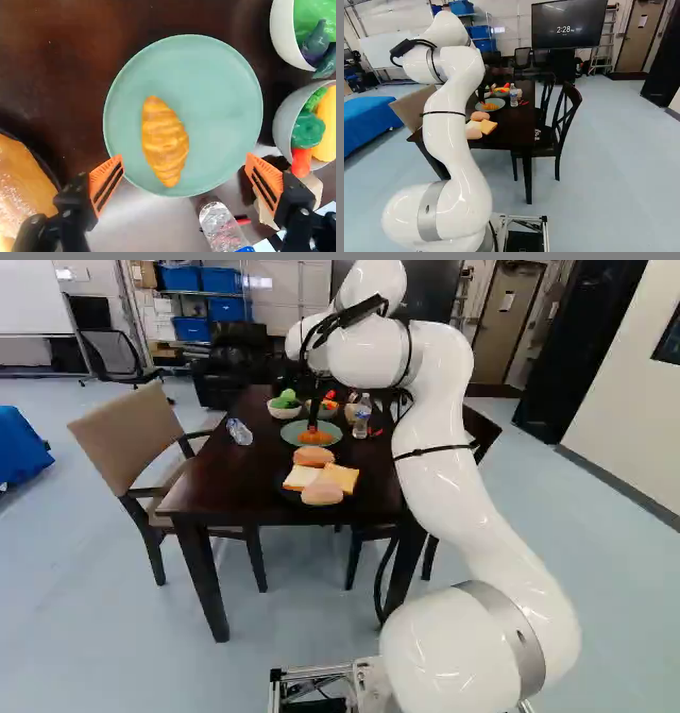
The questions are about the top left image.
**How far off is the golden-brown croissant at (165, 141) from whoever took this picture? Answer in a sentence.**
It's 20.3 cm away.

**Pixel (195, 210) or pixel (101, 135), which one's closer? Answer in a sentence.**
Pixel (101, 135) is in front.

**Could you estimate how far the round pale-green plate at (221, 95) is from the camera? Tell me briefly.**
About 24.1 cm from the camera.

**I'd like the distance from the camera to pixel (256, 215). Tell me briefly.**
Depth: 34.9 cm.

**Depth of pixel (237, 179) from the viewer? Answer in a sentence.**
Its depth is about 30.5 cm.

**What's the distance from my viewpoint to pixel (49, 205)? Answer in a sentence.**
Its depth is about 19.6 cm.

**How far back from the lens is pixel (151, 119)? Tell me briefly.**
Roughly 20.4 cm.

